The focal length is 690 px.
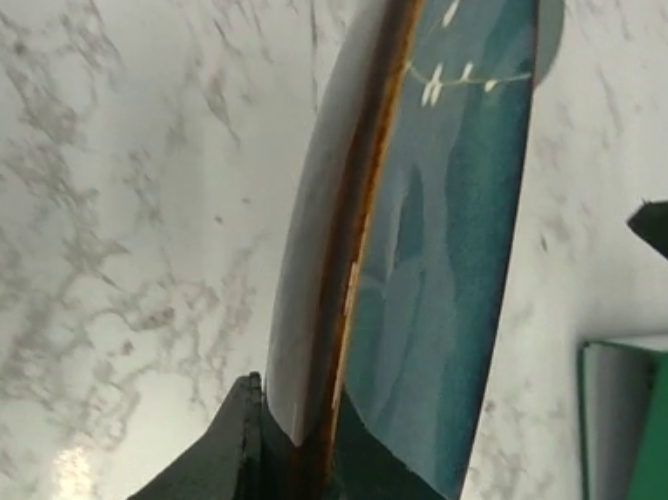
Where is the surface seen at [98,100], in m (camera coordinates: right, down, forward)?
(-0.125, -0.079, 0.362)

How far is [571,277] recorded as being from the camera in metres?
0.608

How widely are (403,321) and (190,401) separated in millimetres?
228

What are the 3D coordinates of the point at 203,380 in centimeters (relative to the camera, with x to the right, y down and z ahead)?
(-7.5, 7.4, 38.2)

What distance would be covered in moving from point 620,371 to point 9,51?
1.670ft

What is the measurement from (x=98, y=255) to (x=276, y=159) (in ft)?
0.424

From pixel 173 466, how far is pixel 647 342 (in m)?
0.594

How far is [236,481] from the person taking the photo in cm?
8.5

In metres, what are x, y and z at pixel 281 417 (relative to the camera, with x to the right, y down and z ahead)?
(-0.008, 0.024, 0.097)

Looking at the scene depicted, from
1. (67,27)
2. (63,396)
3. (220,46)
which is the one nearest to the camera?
(63,396)

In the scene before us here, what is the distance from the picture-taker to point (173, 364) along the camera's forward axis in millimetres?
371

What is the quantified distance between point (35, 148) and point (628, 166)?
0.557 metres

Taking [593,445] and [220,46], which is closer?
[220,46]

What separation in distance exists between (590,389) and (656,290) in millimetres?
166

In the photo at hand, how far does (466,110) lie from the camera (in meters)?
0.184

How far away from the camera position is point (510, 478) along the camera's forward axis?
0.536m

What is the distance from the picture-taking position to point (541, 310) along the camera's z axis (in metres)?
0.579

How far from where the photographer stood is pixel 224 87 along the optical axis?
0.411 m

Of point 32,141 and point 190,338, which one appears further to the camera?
point 190,338

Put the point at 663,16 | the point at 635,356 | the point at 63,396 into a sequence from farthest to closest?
the point at 663,16 → the point at 635,356 → the point at 63,396

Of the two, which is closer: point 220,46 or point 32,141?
point 32,141

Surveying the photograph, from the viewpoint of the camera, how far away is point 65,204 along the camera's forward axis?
0.345 m

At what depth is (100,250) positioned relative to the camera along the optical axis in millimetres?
353
